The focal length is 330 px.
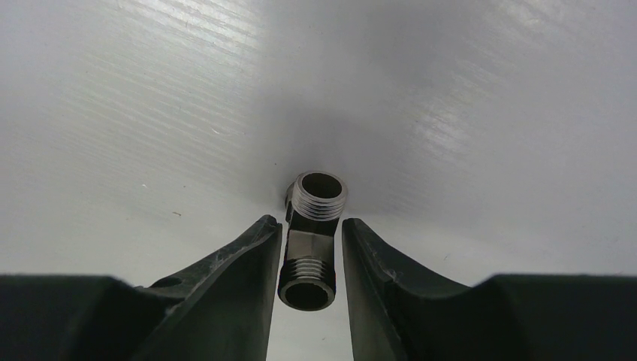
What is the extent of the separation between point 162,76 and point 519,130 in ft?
0.461

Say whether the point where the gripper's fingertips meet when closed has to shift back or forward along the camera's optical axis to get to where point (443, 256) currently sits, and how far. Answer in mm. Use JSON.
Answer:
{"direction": "forward", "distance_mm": 26}

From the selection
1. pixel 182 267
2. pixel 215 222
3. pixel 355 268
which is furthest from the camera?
pixel 182 267

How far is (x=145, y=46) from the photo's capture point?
0.376ft

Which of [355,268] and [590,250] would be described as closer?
[355,268]

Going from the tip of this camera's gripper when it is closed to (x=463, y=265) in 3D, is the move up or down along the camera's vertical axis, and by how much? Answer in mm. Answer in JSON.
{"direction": "down", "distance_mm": 29}

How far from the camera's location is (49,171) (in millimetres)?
152

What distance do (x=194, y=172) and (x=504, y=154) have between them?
13.6 cm

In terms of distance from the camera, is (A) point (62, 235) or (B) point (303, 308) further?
(A) point (62, 235)

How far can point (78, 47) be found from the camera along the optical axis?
116mm

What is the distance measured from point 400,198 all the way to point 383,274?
3.15 inches

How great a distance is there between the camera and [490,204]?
152mm

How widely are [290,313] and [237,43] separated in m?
0.174

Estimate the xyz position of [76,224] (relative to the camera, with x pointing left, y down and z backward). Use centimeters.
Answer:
(12.9, 2.5, -17.3)

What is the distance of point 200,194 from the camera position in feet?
0.512

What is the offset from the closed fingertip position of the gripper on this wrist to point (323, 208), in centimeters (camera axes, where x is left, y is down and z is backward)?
(-0.5, -0.7, 2.6)

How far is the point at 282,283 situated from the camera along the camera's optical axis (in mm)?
112

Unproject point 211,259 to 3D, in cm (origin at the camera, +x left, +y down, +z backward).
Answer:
(2.9, 2.2, -8.9)

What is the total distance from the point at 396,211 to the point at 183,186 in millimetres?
103

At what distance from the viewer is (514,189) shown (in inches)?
5.75

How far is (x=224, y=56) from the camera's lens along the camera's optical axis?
0.381 feet

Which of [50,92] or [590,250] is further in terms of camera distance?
[590,250]

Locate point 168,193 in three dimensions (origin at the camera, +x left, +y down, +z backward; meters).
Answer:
(0.071, 0.007, -0.157)

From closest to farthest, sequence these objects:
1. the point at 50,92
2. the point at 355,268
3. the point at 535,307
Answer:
1. the point at 535,307
2. the point at 355,268
3. the point at 50,92

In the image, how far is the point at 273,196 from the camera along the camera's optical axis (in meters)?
0.155

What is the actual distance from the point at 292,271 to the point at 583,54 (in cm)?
12.5

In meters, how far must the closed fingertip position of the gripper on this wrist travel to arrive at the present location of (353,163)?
0.032
